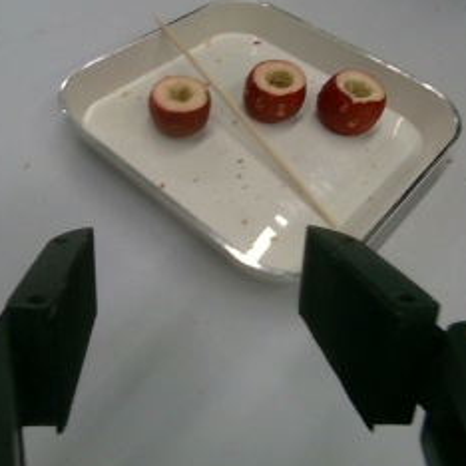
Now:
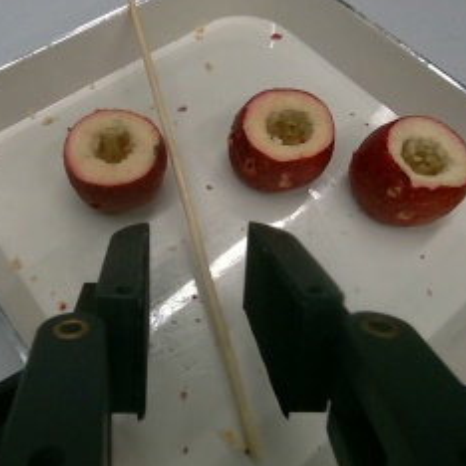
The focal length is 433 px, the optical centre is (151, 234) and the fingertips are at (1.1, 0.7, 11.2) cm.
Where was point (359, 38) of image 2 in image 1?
[308, 39]
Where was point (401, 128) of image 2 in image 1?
[342, 75]
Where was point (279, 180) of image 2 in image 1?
[277, 110]
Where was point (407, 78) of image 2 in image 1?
[339, 58]
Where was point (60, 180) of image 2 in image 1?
[141, 122]
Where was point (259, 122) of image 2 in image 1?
[262, 77]
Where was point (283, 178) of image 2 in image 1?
[280, 108]
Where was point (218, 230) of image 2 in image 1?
[245, 143]
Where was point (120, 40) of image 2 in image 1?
[159, 49]
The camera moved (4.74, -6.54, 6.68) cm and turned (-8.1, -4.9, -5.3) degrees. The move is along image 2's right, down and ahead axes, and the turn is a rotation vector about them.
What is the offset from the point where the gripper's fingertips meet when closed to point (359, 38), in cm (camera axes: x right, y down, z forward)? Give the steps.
Match in image 1: (308, 39)
Lens distortion: small
With the camera's turn undone = (308, 39) rotated by (8.1, 4.9, 5.3) degrees = (389, -30)
Parallax in y = -30 - 38 = -68 px
Pixels from centre = -30 - 234 = -264 px
Depth = (focal length * move down - pixels from centre * move ahead) / parallax = (433 * (-6.54) - (-264) * 6.68) / (-68) = (-2831.82 - (-1763.52)) / (-68) = -1068.3 / (-68) = 15.7 cm
Right of the camera = (x - centre x) * depth / focal length = (359 - 151) * 15.7 / 433 = 7.5 cm
Down from the camera = (y - centre y) * depth / focal length = (38 - 234) * 15.7 / 433 = -7.1 cm
From the fingertips = (right, down, depth) - fingertips = (7.5, -7.1, 15.7) - (1.1, 0.7, 11.2) = (6.4, -7.8, 4.5) cm
Would the fingertips close on that exact spot? no
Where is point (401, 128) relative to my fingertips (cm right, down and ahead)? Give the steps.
Match in image 1: (342, 75)
Lens distortion: small
With the camera's turn undone = (342, 75) rotated by (8.1, 4.9, 5.3) degrees = (421, 15)
Parallax in y = 15 - 128 = -113 px
Pixels from centre = 15 - 234 = -219 px
Depth = (focal length * move down - pixels from centre * move ahead) / parallax = (433 * (-6.54) - (-219) * 6.68) / (-113) = (-2831.82 - (-1462.92)) / (-113) = -1368.9 / (-113) = 12.1 cm
Right of the camera = (x - centre x) * depth / focal length = (401 - 151) * 12.1 / 433 = 7.0 cm
Down from the camera = (y - centre y) * depth / focal length = (128 - 234) * 12.1 / 433 = -3.0 cm
From the fingertips = (right, down, depth) - fingertips = (7.0, -3.0, 12.1) - (1.1, 0.7, 11.2) = (5.9, -3.7, 0.9) cm
Would the fingertips close on that exact spot? no
